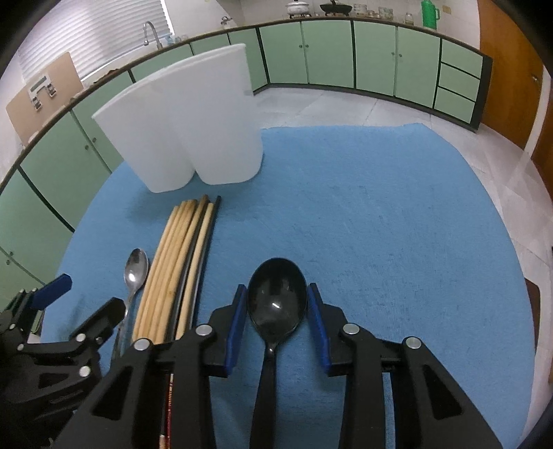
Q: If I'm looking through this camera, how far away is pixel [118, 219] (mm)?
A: 210 millimetres
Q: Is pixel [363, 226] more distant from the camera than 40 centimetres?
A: no
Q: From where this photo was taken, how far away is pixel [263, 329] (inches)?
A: 4.1 inches
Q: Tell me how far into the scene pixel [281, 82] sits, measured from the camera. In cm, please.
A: 183.4 centimetres
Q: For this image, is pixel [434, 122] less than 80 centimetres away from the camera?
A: no
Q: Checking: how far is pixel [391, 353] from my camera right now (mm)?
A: 60 millimetres
